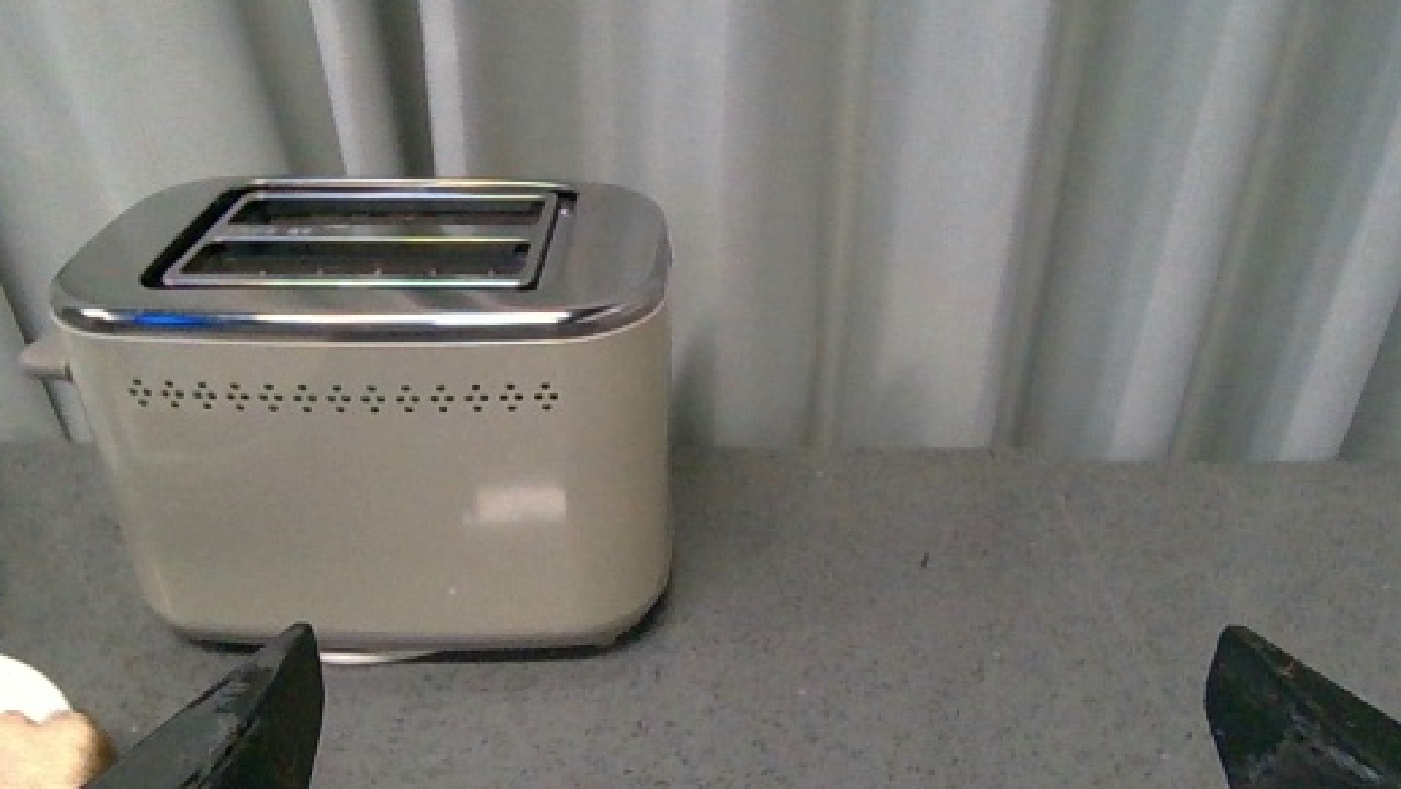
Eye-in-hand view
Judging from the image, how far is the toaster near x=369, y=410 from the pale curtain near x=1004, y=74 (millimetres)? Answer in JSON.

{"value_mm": 355}

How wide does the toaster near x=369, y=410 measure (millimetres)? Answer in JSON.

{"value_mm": 238}

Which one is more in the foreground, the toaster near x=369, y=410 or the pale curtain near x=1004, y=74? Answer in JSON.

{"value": "toaster"}

